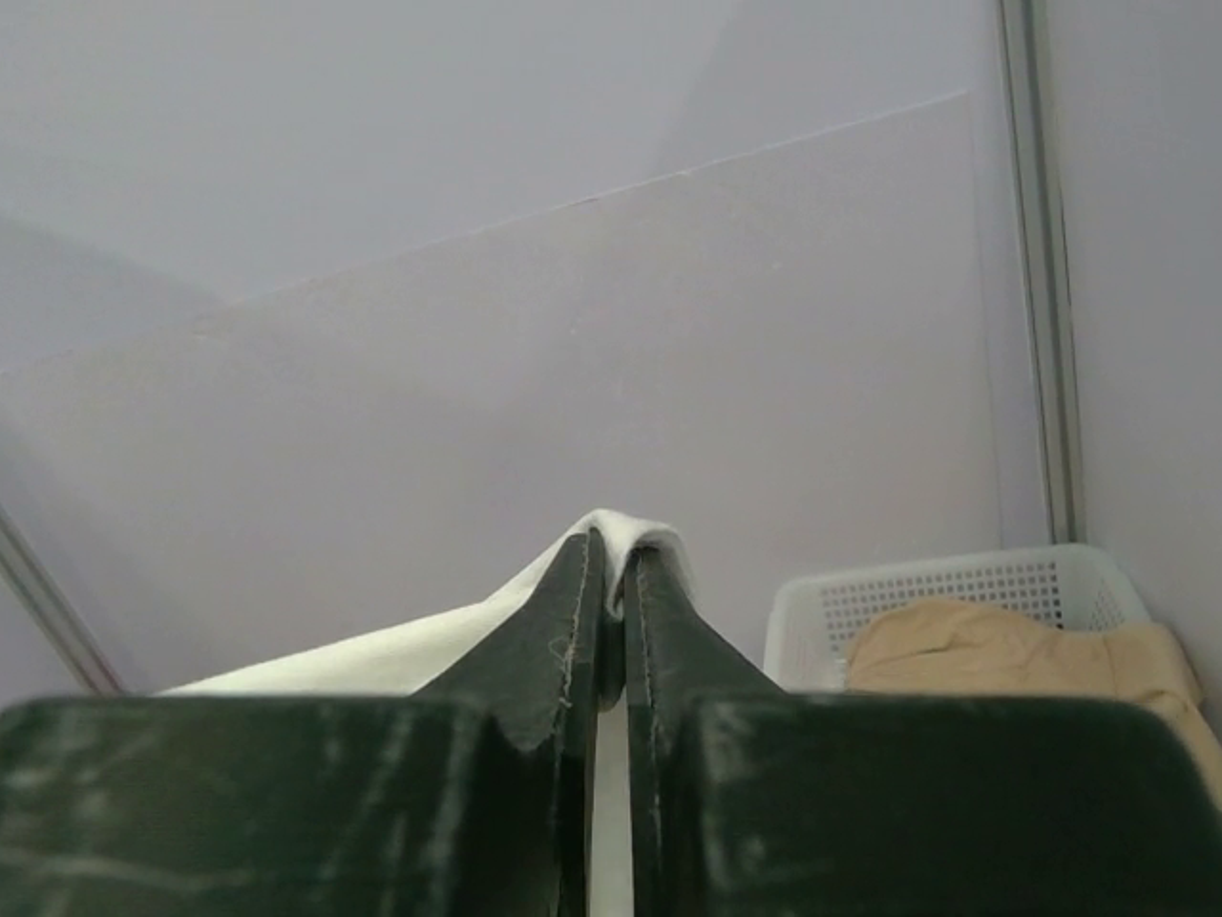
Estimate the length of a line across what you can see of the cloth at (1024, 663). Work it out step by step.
Actual span ≈ 33.1 cm
Edge pixels: (880, 615), (1208, 725)
Apparent span = √((1208 − 880)² + (725 − 615)²) = 346 px
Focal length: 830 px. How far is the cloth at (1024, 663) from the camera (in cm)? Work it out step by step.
Depth = focal length × actual span ÷ apparent span = 830 × 33.1 ÷ 346 = 79.4 cm
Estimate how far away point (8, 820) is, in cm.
3.1
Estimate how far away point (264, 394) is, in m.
0.91
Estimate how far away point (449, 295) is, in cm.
84.6
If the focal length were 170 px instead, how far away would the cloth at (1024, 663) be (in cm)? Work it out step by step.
Depth = focal length × actual span ÷ apparent span = 170 × 33.1 ÷ 346 = 16.3 cm
